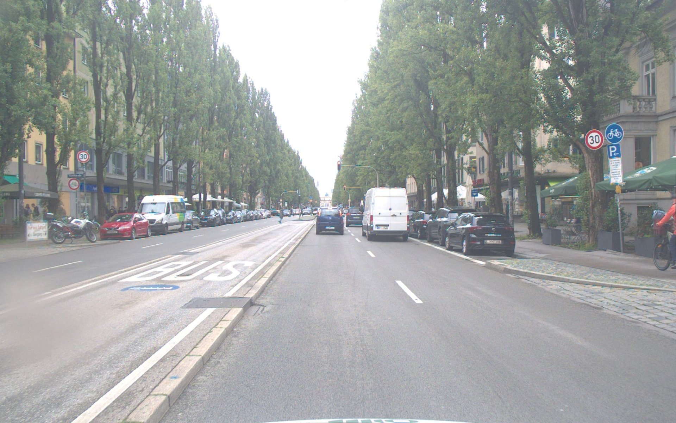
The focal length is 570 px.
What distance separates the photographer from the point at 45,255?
21487mm

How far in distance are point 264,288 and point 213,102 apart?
6075 centimetres

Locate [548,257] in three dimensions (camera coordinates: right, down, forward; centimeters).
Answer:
(635, 146, 1759)

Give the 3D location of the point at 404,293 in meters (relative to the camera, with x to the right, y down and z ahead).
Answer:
(1.11, 1.48, 10.39)

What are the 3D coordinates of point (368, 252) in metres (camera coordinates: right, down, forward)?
(0.87, 1.51, 20.30)

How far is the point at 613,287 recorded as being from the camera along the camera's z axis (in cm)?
1072

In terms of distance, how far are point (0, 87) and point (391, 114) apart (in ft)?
114

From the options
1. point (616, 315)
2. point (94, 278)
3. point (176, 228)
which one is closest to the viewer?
point (616, 315)

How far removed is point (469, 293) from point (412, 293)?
3.50 ft

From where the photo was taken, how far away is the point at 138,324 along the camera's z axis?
698 centimetres

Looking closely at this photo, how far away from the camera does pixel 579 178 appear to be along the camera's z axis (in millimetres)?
21419

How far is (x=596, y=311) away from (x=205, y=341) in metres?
5.83

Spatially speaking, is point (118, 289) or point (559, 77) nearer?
point (118, 289)

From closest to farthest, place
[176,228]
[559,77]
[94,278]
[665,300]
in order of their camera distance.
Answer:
[665,300] → [94,278] → [559,77] → [176,228]

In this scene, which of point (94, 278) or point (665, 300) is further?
point (94, 278)

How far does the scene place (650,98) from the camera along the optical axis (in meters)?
28.3

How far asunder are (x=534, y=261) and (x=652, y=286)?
19.0 feet

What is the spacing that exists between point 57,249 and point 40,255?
2.69 m

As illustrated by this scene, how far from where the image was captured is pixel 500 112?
93.1 ft

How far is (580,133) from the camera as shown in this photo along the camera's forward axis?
67.8ft

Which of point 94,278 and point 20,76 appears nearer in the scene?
point 94,278

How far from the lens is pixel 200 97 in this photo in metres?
62.1

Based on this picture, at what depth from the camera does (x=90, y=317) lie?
741 cm
